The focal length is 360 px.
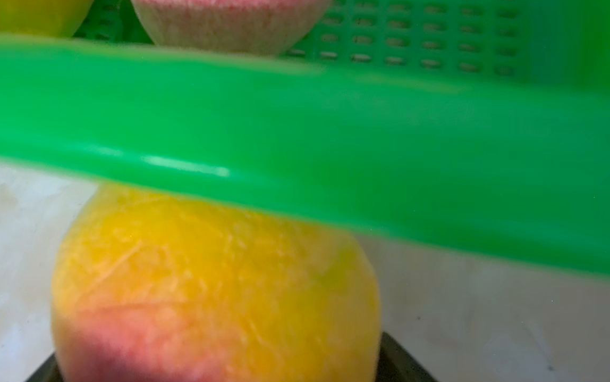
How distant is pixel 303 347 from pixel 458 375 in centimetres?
7.8

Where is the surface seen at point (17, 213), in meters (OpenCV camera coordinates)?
(-0.121, 0.009, 0.129)

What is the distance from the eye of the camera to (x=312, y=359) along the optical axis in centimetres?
6.8

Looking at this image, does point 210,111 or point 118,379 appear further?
point 118,379

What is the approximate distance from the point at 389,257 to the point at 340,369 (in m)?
0.063

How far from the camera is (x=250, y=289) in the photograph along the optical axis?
65 millimetres

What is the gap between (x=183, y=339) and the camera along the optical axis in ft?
0.202

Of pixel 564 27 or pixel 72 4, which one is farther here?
pixel 564 27

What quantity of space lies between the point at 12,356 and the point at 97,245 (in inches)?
4.17

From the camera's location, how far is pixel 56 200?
5.16 inches

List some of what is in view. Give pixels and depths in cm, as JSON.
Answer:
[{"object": "yellow peach", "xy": [211, 315], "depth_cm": 6.3}]

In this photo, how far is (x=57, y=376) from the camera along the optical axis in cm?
7.2

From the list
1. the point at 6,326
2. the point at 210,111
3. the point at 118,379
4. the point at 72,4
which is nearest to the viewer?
the point at 210,111

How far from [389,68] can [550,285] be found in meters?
0.080

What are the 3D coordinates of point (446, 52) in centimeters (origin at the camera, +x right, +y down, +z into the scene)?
(4.9, -4.7, 14.0)

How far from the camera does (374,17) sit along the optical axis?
0.461ft

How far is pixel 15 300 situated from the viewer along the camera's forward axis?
0.125 metres

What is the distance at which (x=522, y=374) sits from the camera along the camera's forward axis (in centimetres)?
12.7
